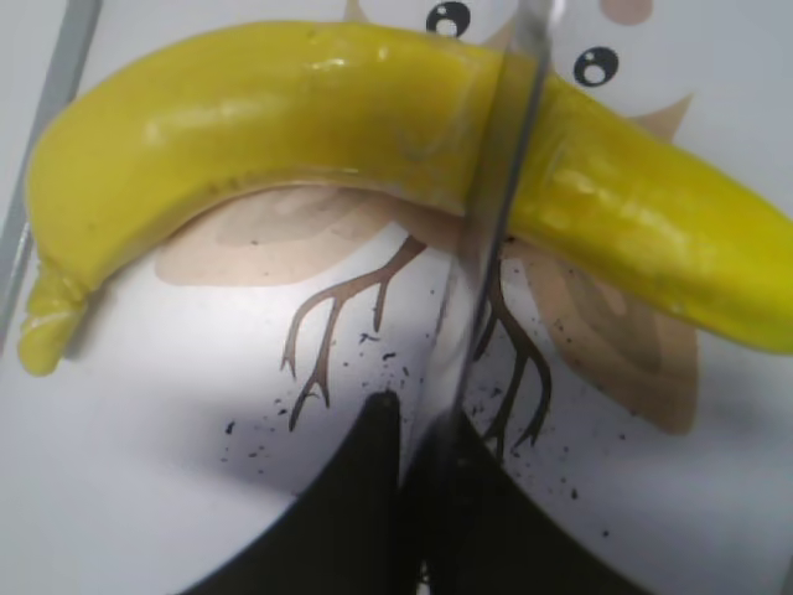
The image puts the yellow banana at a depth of 11.1 cm.
